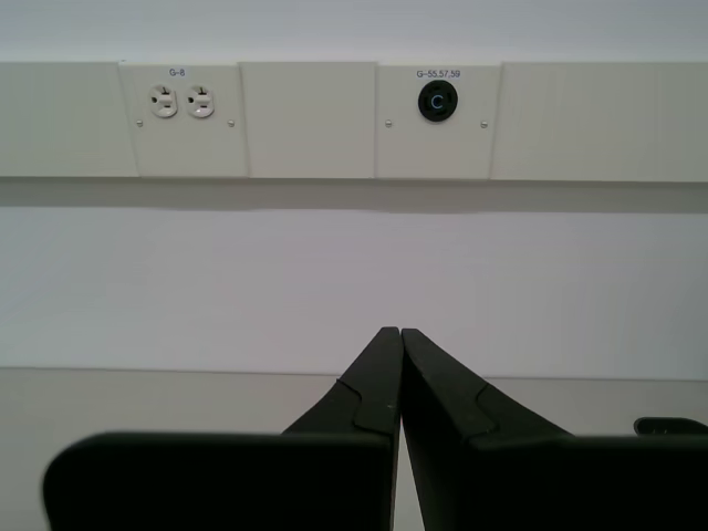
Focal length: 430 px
- The spot at (582, 97) or the spot at (71, 250), farther from camera?
- The spot at (71, 250)
- Give the depth of the spot at (86, 190) relative to the camera. Roughly is fine.
- 18 inches
- What is the depth value of the spot at (65, 383)? Roughly is fine.
- 24 inches
